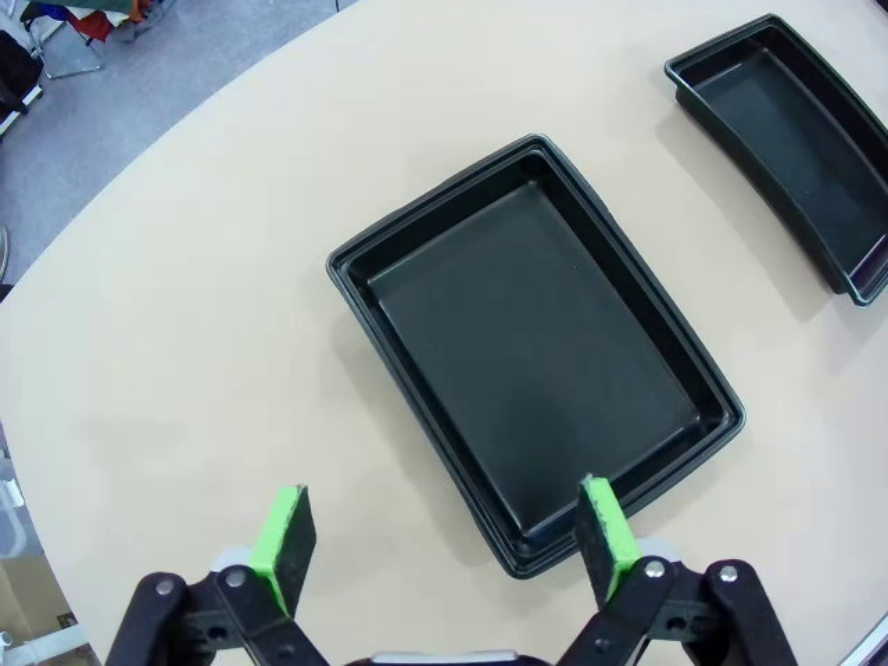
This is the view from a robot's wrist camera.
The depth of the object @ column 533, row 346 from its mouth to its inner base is 3cm.
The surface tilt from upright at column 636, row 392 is 88°.
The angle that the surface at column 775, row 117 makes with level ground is 0°.
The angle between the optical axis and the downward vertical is 13°.
